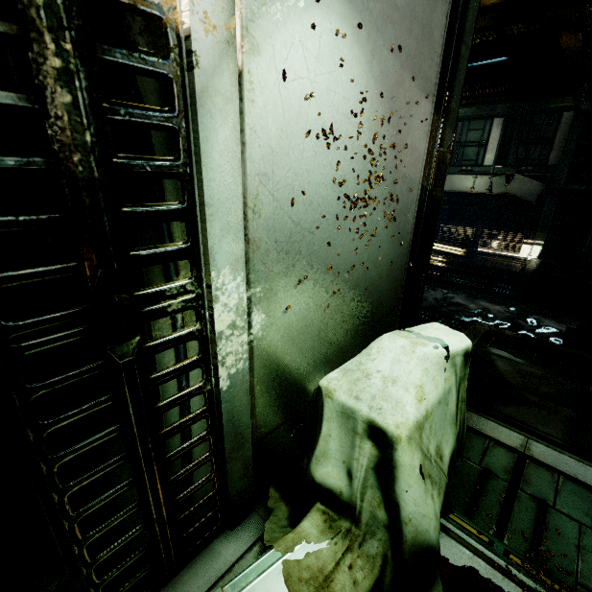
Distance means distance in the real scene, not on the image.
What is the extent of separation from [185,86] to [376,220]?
4.23 feet

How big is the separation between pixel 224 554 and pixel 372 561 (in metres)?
0.76

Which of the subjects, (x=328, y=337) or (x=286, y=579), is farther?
(x=328, y=337)

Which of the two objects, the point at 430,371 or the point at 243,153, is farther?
the point at 430,371

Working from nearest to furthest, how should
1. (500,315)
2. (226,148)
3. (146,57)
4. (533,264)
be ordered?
(146,57) < (226,148) < (500,315) < (533,264)

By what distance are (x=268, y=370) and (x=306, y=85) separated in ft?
4.05

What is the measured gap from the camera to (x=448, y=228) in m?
12.2

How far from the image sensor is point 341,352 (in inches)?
78.9

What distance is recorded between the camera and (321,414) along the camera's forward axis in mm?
1435

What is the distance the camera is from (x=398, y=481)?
1.18 metres

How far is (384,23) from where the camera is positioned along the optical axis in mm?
1451

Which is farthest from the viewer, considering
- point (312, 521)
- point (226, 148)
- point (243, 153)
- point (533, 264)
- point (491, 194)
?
point (491, 194)

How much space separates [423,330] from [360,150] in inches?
38.5

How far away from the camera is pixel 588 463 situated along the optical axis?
206 cm

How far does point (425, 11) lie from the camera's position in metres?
1.67

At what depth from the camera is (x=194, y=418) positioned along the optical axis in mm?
1236

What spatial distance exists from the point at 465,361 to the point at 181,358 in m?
1.34

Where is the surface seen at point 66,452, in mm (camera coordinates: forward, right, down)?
(905, -687, 469)

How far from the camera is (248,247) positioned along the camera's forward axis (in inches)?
47.4

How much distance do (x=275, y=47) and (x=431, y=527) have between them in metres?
1.84

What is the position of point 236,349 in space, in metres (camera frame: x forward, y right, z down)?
(1.27, -0.25, 0.22)

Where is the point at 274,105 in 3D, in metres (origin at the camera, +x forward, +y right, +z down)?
(1.13, -0.08, -0.69)
